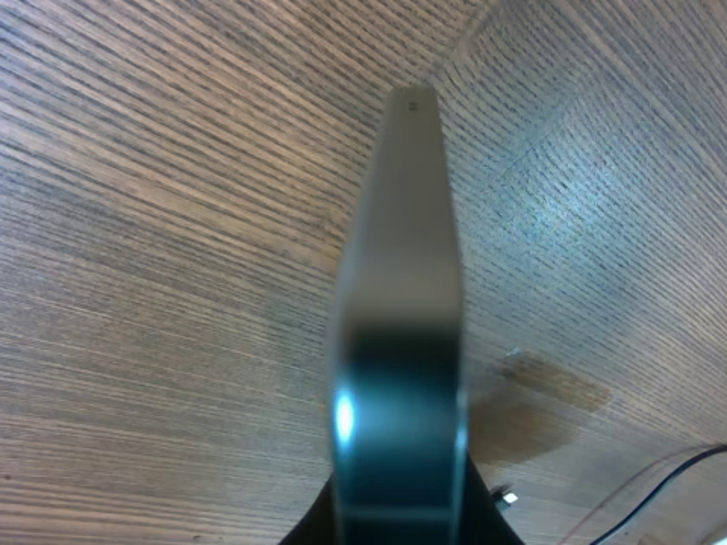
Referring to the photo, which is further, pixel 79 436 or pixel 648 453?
pixel 648 453

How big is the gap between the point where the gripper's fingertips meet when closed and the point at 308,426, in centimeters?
11.2

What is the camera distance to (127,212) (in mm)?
128

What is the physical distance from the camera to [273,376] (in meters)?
0.177

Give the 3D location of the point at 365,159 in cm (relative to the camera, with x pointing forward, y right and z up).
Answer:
(13.2, 0.1, 3.0)

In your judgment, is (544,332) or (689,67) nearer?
(689,67)

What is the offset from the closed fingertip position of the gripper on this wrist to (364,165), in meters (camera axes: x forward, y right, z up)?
(0.038, -0.008, 0.063)

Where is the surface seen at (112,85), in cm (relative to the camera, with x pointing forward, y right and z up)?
(11.0, -5.3, 4.0)

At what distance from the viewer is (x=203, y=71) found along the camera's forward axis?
0.111 metres

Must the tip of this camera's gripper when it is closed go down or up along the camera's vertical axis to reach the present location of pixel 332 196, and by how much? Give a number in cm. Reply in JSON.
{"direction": "up", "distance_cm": 5.5}

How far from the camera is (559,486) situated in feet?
0.972

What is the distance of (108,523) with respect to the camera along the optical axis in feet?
0.691

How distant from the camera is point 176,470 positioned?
0.198 metres

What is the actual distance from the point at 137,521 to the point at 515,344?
175mm

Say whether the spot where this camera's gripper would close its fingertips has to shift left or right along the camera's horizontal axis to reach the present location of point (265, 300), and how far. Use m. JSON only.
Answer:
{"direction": "left", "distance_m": 0.038}

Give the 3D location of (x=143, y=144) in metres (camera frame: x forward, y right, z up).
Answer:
(0.119, -0.051, 0.030)

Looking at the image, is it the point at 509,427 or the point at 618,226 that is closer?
the point at 618,226

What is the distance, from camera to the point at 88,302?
0.466 feet

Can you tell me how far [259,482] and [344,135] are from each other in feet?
0.525

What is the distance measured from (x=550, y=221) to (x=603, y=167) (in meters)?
0.024

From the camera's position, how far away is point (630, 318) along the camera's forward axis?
0.663ft

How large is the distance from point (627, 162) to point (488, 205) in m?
0.048

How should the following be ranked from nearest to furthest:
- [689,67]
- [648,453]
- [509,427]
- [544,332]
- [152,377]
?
[689,67], [152,377], [544,332], [509,427], [648,453]

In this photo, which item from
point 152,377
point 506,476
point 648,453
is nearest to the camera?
point 152,377

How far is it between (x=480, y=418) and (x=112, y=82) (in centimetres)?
19.2

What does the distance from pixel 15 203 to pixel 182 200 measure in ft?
0.118

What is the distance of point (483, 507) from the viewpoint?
63 mm
